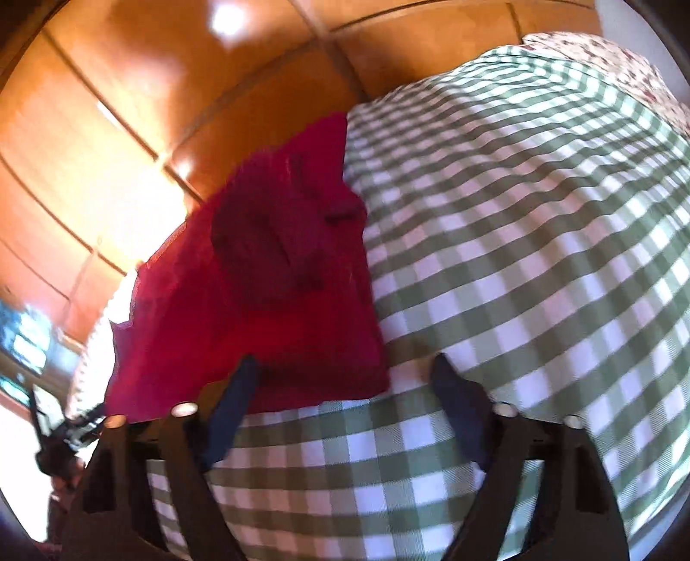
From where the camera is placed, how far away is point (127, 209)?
47.6 cm

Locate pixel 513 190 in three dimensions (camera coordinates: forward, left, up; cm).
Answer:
(15.9, -12.4, 7.2)

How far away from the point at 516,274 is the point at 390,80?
0.45m

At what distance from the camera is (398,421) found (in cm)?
11.6

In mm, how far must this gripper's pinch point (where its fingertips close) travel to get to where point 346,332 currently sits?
17

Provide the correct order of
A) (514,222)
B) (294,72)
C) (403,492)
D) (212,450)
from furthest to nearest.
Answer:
(294,72) > (514,222) > (403,492) > (212,450)

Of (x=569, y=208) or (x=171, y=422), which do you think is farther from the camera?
(x=569, y=208)

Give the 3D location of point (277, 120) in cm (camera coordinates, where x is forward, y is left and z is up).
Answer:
(41.4, 12.4, 31.1)

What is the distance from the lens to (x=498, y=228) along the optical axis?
150mm

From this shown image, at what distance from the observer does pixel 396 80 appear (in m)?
0.38

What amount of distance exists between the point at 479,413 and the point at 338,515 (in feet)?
0.31

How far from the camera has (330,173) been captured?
0.782 ft

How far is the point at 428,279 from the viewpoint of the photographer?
15.5cm

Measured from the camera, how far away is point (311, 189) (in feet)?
0.77

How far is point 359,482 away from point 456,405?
67 mm

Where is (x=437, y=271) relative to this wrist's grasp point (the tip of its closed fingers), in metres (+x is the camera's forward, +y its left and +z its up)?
(0.026, -0.055, 0.047)

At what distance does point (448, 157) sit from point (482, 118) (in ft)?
0.29

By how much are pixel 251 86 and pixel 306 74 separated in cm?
9.9

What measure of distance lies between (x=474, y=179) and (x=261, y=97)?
407 millimetres

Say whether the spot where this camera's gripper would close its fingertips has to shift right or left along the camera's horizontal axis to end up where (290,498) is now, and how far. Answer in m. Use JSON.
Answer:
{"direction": "left", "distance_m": 0.032}

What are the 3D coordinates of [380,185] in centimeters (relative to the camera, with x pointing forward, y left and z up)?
(22.8, -3.2, 9.2)

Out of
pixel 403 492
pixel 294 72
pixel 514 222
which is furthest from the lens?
pixel 294 72

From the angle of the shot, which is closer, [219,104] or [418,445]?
[418,445]

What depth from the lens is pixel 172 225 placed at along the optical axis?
543mm

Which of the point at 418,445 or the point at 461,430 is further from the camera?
the point at 418,445

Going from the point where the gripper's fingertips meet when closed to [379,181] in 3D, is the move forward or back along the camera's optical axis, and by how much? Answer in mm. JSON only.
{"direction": "forward", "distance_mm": 103}

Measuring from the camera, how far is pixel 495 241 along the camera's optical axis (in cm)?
14.6
